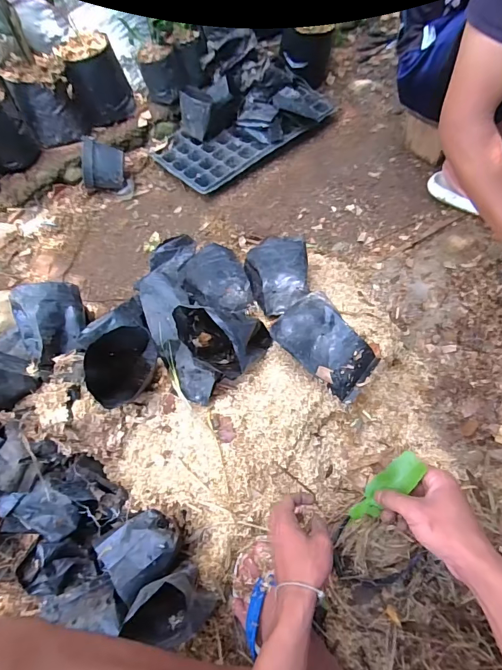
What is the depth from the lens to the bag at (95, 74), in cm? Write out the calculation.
Edges: (75, 34), (116, 123)
Actual span across the view ≈ 27.9 cm
Span in the image = √((116 - 75)² + (123 - 34)²) = 98 px
Focal length ≈ 400 px
Depth = focal length × actual span / span in the image = 400 × 27.9 / 98 = 113.9 cm
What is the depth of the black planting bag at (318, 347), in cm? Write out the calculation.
Edges: (286, 310), (363, 383)
Actual span across the view ≈ 16.9 cm
Span in the image = √((363 - 286)² + (383 - 310)²) = 106 px
Depth = focal length × actual span / span in the image = 400 × 16.9 / 106 = 63.8 cm
